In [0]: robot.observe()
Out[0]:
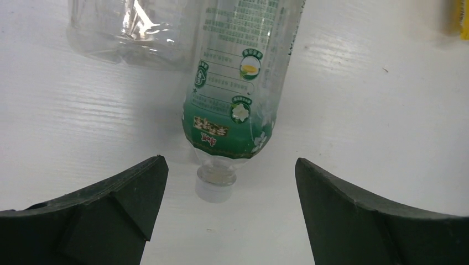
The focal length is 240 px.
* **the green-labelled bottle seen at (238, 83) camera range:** 13.6cm
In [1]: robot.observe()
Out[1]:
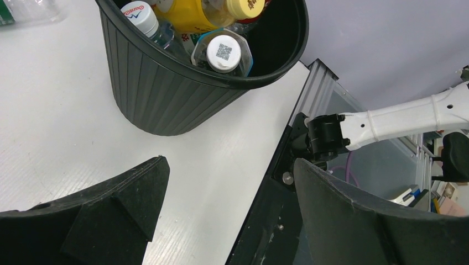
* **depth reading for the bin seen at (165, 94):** 25.8cm
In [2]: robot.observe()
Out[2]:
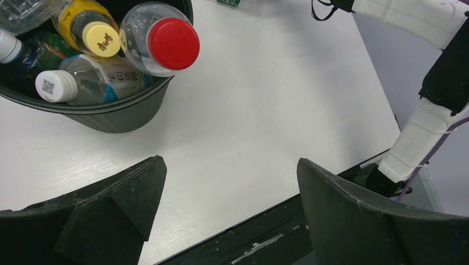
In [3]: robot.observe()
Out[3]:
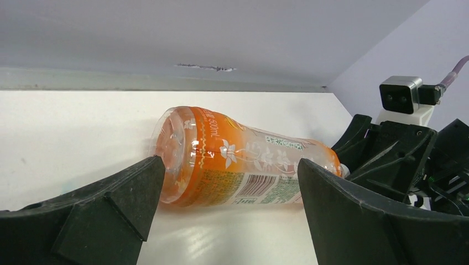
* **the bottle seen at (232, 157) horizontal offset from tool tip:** 0.2cm right
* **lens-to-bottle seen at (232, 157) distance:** 14.7cm
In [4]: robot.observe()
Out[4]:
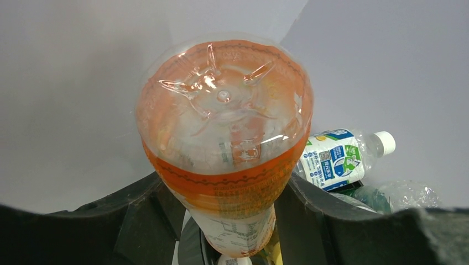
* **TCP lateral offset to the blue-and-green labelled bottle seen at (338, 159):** 11.0cm right
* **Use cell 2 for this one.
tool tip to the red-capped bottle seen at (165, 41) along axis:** 5.1cm
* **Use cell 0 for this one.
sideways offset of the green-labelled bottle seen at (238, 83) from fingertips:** 0.5cm right
